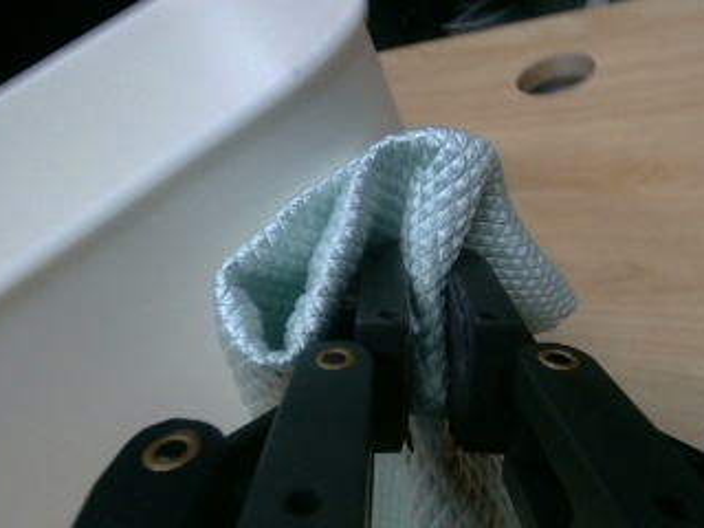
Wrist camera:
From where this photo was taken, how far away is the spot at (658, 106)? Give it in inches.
I'd estimate 10 inches.

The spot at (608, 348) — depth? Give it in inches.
Approximately 7 inches.

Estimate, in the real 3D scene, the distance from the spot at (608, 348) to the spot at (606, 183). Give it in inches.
Roughly 4 inches.

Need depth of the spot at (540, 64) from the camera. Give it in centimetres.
Somewhere near 33 centimetres.

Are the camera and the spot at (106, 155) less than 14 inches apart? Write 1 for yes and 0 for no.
1

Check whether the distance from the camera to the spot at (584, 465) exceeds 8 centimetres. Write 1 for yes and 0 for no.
0

